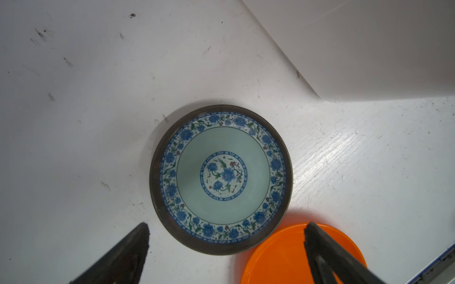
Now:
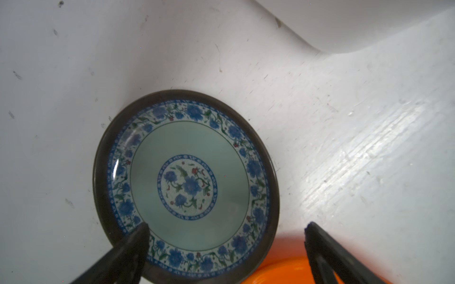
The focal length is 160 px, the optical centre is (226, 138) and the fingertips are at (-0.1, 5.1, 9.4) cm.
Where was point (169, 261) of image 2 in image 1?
[203, 233]
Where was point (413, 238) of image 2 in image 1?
[356, 211]
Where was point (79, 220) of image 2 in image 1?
[115, 201]
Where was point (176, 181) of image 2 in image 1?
[216, 171]
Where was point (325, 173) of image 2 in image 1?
[314, 171]
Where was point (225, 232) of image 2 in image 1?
[249, 209]
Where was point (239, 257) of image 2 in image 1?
[259, 226]
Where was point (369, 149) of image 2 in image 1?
[339, 158]
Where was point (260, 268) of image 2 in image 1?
[273, 233]
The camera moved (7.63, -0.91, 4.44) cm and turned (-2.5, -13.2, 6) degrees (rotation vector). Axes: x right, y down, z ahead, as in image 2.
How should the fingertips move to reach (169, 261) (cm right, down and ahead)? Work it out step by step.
Same point in image 1: (203, 233)
Lens distortion: small
Without the rotation = (203, 233) rotated by (2.5, 13.2, -6) degrees = (250, 224)
Shift in x = 250 - 169 = 81 px
Pixels from centre = 250 - 226 = 24 px
Depth = (focal length × move right - pixels from centre × move ahead) / shift = (160 × 7.63 - 24 × 4.44) / 81 = (1220.8 - 106.56) / 81 = 1114.24 / 81 = 13.8 cm
Right of the camera ≈ -4.9 cm
Down from the camera ≈ 10.0 cm
Offset = (right, down, depth) - fingertips = (-4.9, 10.0, 13.8) - (-0.1, 5.1, 9.4) = (-4.8, 4.9, 4.4) cm
If I closed now, would that point be between the fingertips? no
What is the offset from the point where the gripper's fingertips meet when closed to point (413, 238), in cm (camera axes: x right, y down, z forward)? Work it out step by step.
Same point in image 1: (356, 211)
Lens distortion: small
Without the rotation = (356, 211) rotated by (2.5, 13.2, -6) degrees = (438, 202)
Shift in y = 202 - 238 = -36 px
Pixels from centre = 202 - 138 = 64 px
Depth = (focal length × move down - pixels from centre × move ahead) / shift = (160 × (-0.91) - 64 × 4.44) / (-36) = (-145.6 - 284.16) / (-36) = -429.76 / (-36) = 11.9 cm
Right of the camera ≈ 13.9 cm
Down from the camera ≈ 7.0 cm
Offset = (right, down, depth) - fingertips = (13.9, 7.0, 11.9) - (-0.1, 5.1, 9.4) = (14.0, 1.9, 2.5) cm
If I closed now, would that point be between the fingertips? no
